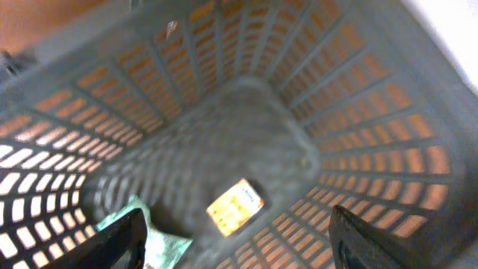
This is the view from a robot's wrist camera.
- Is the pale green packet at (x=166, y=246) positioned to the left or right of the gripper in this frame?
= left
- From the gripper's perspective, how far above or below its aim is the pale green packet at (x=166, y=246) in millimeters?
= down: 226
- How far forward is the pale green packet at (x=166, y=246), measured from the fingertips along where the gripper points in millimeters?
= 171
